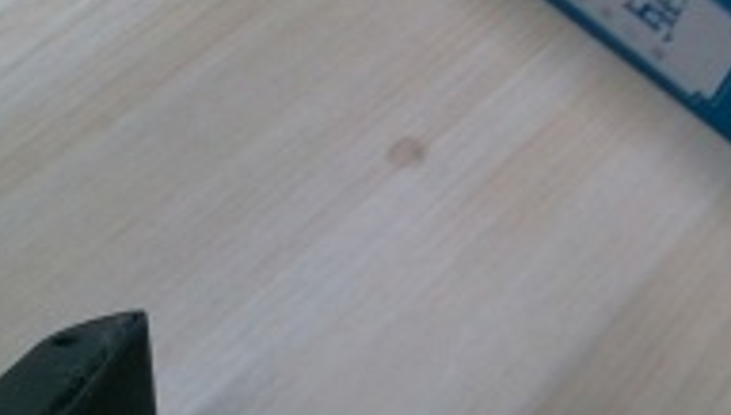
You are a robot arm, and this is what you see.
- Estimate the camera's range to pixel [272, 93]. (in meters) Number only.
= 0.143
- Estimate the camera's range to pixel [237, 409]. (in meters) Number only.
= 0.114
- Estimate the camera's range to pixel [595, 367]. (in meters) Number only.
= 0.121
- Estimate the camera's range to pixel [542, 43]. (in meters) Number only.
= 0.153
